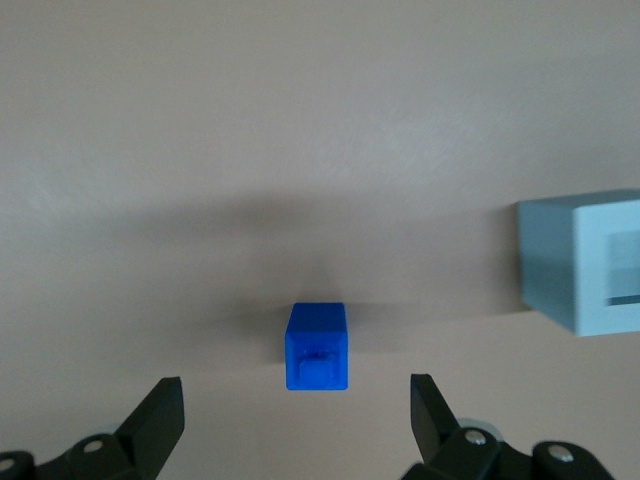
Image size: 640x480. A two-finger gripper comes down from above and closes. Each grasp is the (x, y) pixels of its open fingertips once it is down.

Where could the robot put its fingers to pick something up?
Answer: [[274, 347], [360, 347]]

